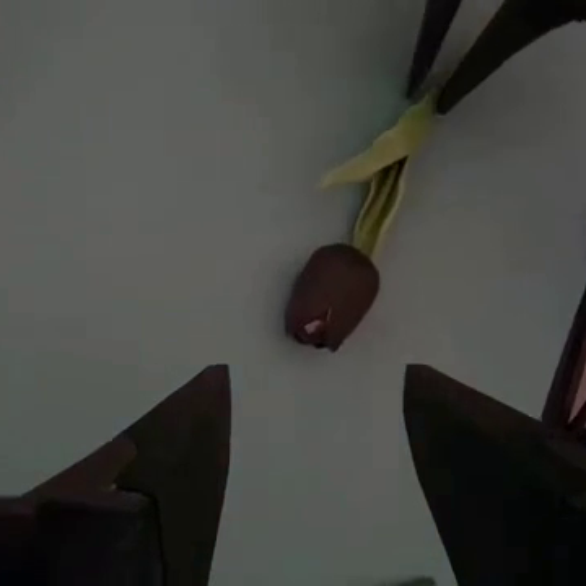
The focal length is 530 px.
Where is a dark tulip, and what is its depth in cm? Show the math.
Location: (339, 279)
Endpoints: (300, 342), (360, 251)
Size in the image = √((360 - 300)² + (342 - 251)²) = 109 px
Real size ≈ 4.9 cm
Distance from the camera = focal length × real size / size in the image = 530 × 4.9 / 109 = 23.8 cm
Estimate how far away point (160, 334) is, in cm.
22.9
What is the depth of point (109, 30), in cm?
24.0
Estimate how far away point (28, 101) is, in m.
0.23
